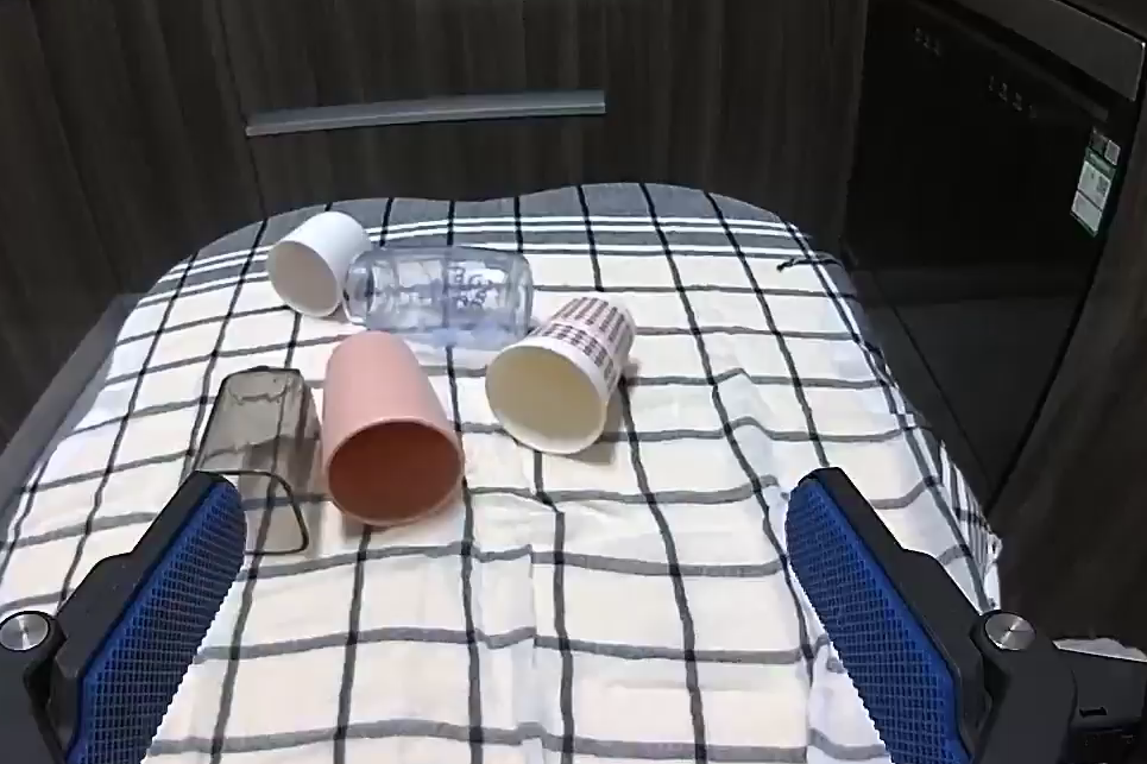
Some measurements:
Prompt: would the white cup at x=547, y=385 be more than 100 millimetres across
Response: No.

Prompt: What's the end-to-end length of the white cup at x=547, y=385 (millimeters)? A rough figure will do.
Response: About 98 millimetres.

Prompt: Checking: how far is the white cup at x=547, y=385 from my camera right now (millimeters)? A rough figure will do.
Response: About 416 millimetres.

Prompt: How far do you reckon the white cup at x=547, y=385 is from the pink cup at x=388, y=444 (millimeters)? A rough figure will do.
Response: About 96 millimetres.

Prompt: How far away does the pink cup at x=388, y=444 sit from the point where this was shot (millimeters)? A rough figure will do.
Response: About 393 millimetres.

